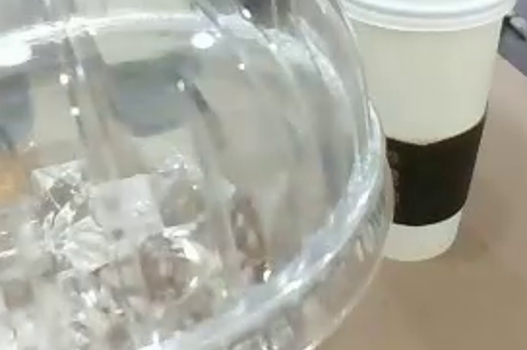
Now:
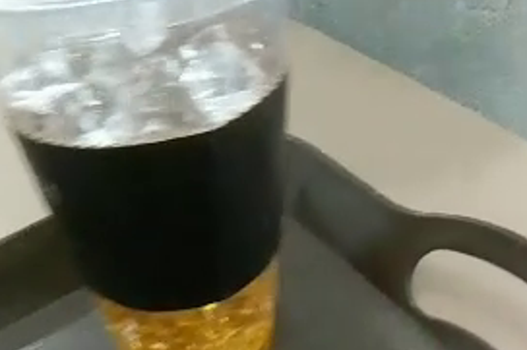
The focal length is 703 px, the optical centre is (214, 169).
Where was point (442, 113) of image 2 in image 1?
out of view
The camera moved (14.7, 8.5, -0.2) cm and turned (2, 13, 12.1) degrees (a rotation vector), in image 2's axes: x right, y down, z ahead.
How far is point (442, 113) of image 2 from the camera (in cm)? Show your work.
Same point in image 1: out of view, so can't triangulate
Depth by eye ≈ 33.9 cm
